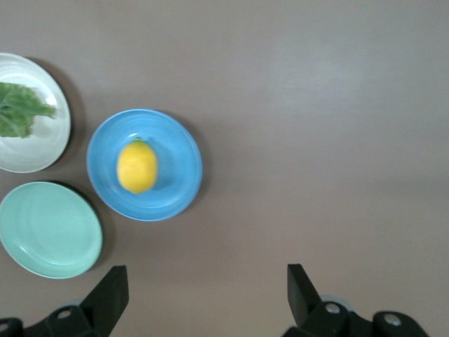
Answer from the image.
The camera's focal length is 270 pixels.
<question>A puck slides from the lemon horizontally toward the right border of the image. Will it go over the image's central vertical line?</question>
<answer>yes</answer>
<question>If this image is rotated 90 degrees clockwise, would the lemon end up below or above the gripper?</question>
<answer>above</answer>
